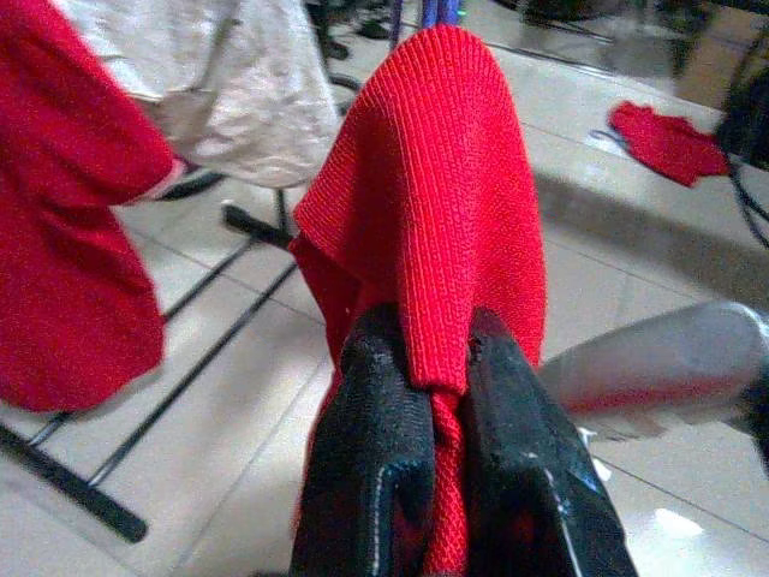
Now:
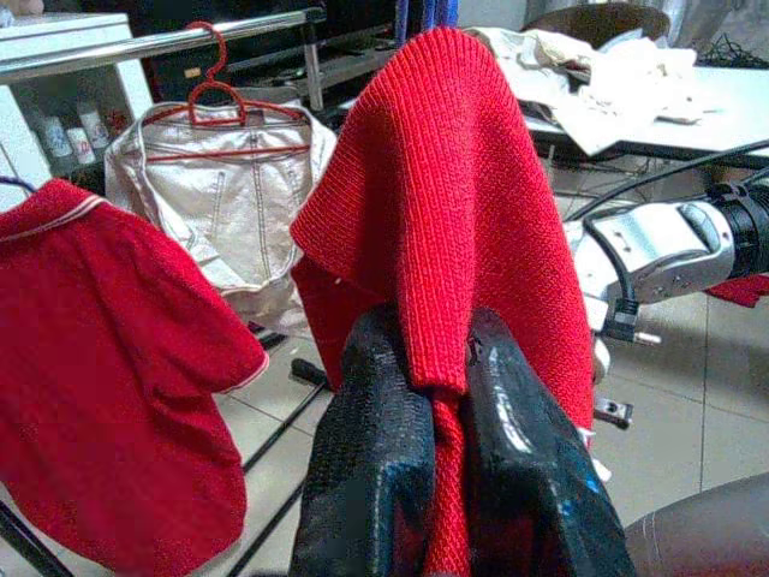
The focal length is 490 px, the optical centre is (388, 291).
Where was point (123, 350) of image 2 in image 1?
out of view
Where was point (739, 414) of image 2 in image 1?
[658, 284]
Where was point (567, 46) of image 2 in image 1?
out of view
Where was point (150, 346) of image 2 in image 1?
[26, 138]
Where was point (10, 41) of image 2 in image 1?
out of view
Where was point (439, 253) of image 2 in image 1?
moved
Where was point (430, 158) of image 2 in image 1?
moved
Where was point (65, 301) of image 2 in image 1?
out of view
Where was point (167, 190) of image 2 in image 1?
out of view
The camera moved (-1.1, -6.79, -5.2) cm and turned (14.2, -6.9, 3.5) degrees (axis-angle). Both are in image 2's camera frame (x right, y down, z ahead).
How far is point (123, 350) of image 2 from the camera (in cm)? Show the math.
Same point in image 1: out of view, so can't triangulate
Estimated depth ≈ 56.6 cm
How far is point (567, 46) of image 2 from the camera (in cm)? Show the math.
Same point in image 1: out of view, so can't triangulate
Estimated depth ≈ 90.6 cm
